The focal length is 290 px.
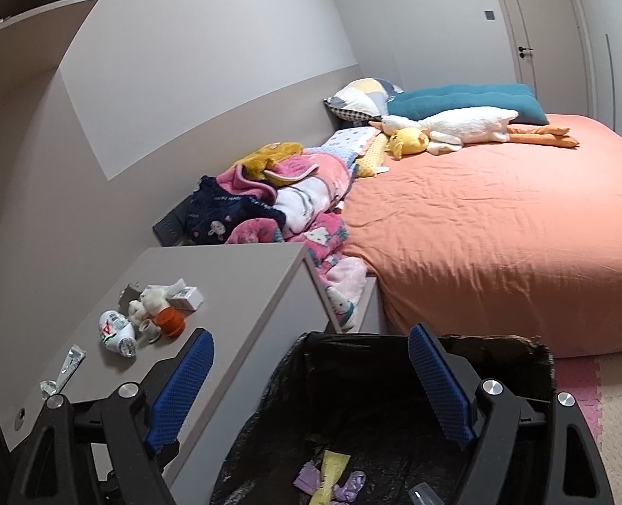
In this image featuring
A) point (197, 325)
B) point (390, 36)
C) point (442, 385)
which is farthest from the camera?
point (390, 36)

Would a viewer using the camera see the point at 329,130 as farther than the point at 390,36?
No

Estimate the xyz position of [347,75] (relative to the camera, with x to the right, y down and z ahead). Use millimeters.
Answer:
(305, -1485, 2082)

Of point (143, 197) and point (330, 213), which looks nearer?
point (143, 197)

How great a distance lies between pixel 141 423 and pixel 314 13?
2440mm

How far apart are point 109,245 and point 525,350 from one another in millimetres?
850

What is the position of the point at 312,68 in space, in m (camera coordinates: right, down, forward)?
(0.007, -1.156, 1.543)

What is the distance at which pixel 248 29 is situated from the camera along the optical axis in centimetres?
102.1

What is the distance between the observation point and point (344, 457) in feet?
1.37

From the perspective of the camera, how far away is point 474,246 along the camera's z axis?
73.0 centimetres

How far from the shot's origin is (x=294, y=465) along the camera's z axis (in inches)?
14.98

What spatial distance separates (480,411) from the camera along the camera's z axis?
64 mm

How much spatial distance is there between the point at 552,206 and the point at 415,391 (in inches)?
31.31

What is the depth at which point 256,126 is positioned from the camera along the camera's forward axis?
1102mm

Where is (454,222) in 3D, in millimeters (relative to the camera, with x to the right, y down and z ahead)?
(455, -96, 834)

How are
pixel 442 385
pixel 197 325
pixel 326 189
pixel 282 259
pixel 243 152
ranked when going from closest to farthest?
pixel 442 385 → pixel 197 325 → pixel 282 259 → pixel 326 189 → pixel 243 152

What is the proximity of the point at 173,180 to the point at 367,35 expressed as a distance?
8.188ft

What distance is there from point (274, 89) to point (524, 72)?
243.2 cm

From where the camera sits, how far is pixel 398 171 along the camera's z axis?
1.22 meters

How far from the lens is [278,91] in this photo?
1235 mm

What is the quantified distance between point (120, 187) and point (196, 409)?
612 mm

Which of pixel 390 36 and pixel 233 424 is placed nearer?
pixel 233 424

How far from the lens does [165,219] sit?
29.28 inches
